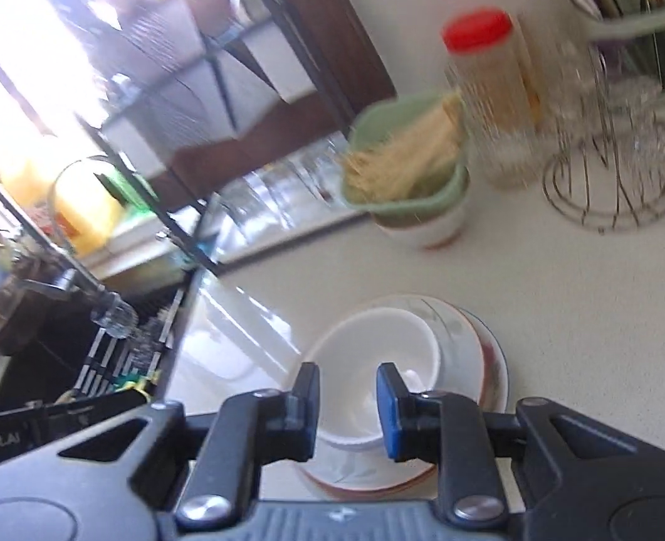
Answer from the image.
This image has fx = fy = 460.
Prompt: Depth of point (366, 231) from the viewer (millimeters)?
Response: 587

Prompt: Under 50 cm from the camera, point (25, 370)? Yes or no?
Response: no

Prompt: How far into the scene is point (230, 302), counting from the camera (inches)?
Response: 24.9

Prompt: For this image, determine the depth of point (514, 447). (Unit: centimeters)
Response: 8.3

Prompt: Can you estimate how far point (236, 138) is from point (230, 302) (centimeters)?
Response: 22.6

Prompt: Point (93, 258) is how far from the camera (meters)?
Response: 0.946

